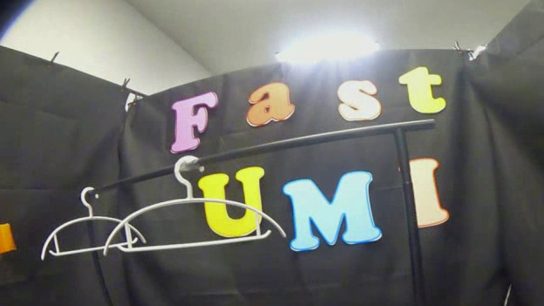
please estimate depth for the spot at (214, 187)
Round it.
The spot at (214, 187) appears at a camera distance of 47 inches.
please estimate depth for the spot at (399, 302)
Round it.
The spot at (399, 302) appears at a camera distance of 33 inches.
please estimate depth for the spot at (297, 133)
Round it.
The spot at (297, 133) appears at a camera distance of 46 inches.
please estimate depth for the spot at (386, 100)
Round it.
The spot at (386, 100) appears at a camera distance of 45 inches.
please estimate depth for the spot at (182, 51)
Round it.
The spot at (182, 51) appears at a camera distance of 108 inches.
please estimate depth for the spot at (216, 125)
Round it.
The spot at (216, 125) appears at a camera distance of 51 inches.
